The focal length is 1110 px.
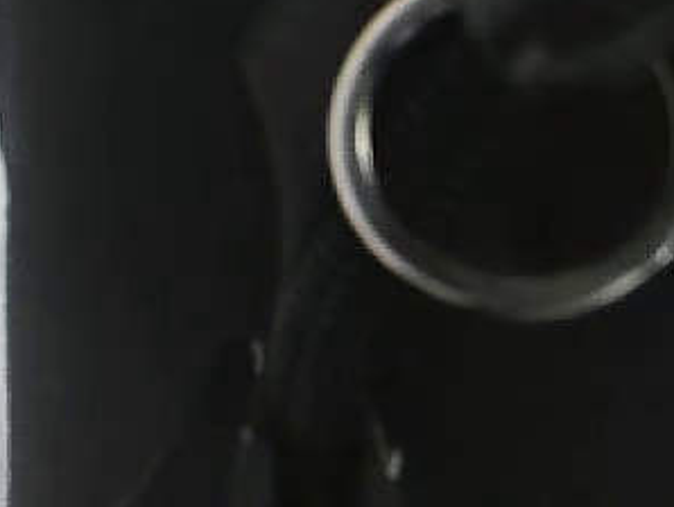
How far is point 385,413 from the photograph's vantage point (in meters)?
0.102

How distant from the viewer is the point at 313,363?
11.2 cm

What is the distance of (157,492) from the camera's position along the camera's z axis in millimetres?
89

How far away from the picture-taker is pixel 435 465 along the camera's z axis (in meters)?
0.094

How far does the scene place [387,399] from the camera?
0.106 m

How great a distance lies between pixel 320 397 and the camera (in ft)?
0.341

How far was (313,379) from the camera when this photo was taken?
4.18 inches
